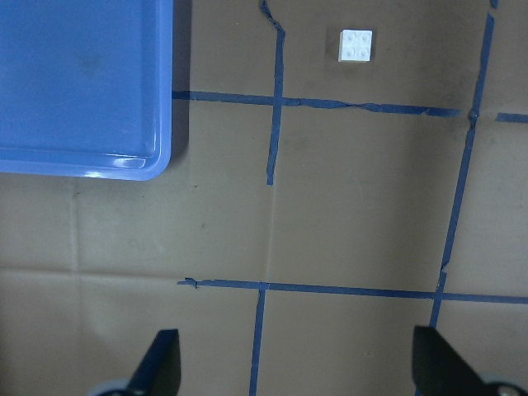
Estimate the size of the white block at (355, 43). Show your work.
Physical size ≈ 3.3 cm
Edge pixels: (354, 61), (356, 30)
Size in the image = √((356 - 354)² + (61 - 30)²) = 31 px
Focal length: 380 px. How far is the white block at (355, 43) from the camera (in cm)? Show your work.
Depth = focal length · physical size / size in the image = 380 · 3.3 / 31 = 40.5 cm
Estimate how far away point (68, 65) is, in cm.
44.2
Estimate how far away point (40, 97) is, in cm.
45.0
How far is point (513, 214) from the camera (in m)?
0.493
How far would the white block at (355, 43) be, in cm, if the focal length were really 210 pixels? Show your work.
Depth = focal length · physical size / size in the image = 210 · 3.3 / 31 = 22.4 cm
